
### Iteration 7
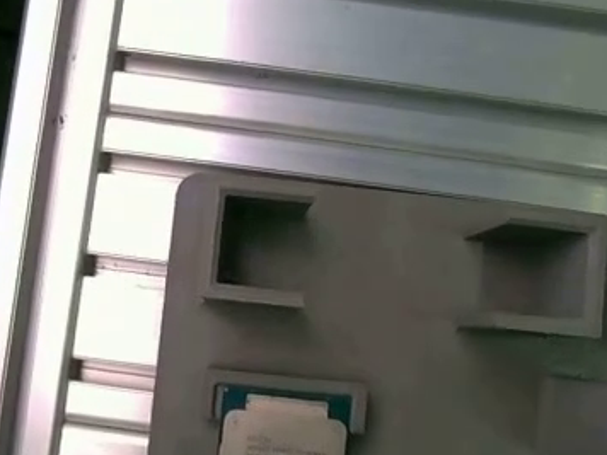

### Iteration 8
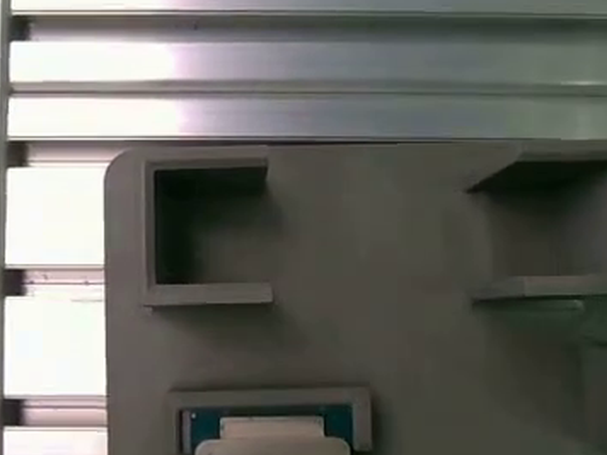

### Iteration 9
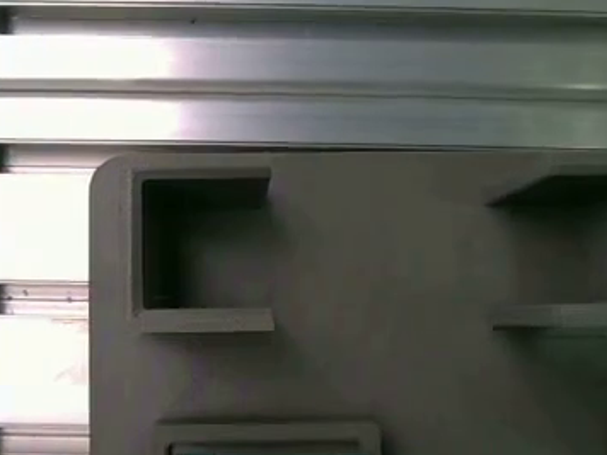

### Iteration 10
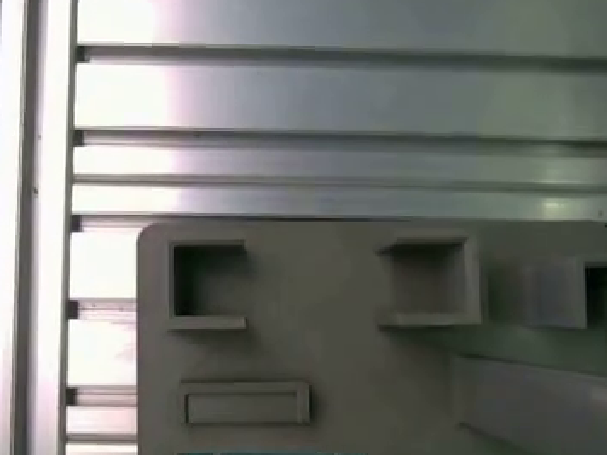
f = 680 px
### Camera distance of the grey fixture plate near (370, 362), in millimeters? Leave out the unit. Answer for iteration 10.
305

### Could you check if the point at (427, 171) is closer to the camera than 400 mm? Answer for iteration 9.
yes

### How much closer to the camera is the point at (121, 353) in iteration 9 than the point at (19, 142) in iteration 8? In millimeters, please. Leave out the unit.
31

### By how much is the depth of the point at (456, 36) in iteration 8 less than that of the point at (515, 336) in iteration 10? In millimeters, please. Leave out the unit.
91

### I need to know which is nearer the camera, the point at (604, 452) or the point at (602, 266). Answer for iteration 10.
point at (604, 452)

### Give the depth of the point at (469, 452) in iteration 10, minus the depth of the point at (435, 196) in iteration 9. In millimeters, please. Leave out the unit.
116

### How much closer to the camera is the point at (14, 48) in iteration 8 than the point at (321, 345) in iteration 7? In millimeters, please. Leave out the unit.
39

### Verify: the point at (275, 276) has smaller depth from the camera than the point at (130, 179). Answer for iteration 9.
no

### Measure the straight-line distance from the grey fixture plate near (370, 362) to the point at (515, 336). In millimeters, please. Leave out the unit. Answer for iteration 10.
68

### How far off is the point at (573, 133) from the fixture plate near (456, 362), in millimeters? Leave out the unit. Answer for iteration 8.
81

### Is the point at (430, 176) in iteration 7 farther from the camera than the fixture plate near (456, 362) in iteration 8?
yes

